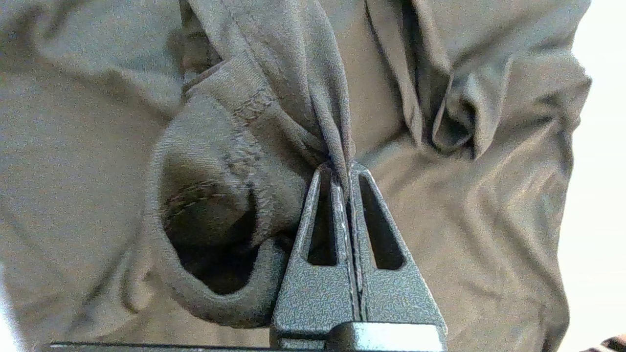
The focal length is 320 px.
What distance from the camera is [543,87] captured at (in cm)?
23.6

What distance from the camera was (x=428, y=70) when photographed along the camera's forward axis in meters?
0.215

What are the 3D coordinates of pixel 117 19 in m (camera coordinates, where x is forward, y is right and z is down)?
(0.150, -0.093, -0.077)

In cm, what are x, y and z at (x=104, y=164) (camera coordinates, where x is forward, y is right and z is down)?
(14.9, -9.8, -0.8)

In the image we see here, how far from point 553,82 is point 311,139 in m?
0.219

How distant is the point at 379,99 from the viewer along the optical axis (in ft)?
0.684

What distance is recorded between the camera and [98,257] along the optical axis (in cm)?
15.6

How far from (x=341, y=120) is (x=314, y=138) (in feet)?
0.042

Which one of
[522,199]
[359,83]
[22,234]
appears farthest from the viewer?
[522,199]

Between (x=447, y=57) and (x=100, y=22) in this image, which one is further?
(x=447, y=57)

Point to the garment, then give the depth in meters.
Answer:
[488, 205], 0.267 meters

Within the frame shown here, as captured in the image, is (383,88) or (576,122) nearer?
(383,88)

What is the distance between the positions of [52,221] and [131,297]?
5.3 centimetres

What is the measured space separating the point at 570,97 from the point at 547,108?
0.020 m

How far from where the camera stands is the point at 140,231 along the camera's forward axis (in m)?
0.165

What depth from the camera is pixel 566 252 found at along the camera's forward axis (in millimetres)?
329

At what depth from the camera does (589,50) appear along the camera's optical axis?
291 mm

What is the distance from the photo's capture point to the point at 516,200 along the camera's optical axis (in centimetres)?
27.8
